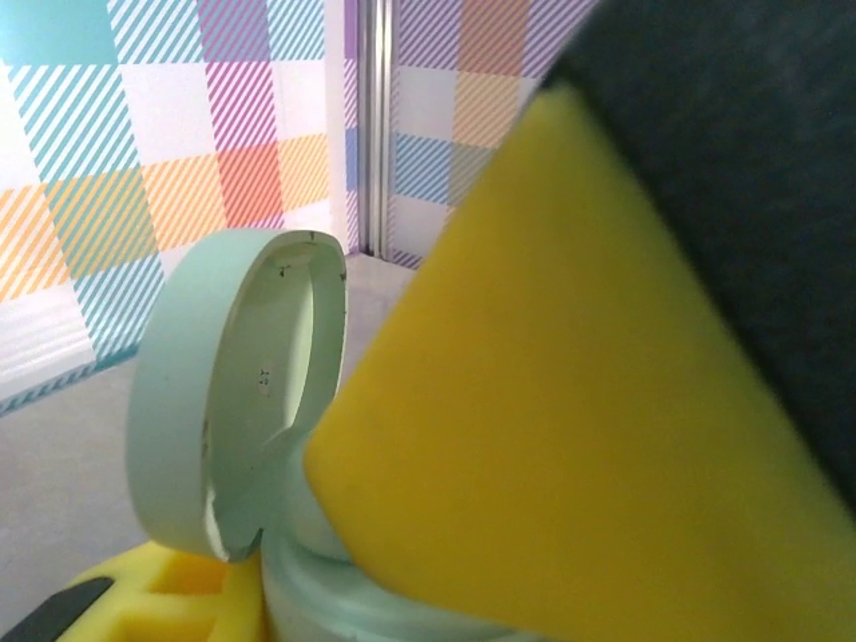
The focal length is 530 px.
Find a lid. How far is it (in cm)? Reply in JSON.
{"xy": [238, 360], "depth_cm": 7.7}
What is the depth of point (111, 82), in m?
0.455
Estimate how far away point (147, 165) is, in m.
0.503
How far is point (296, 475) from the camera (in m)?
0.075
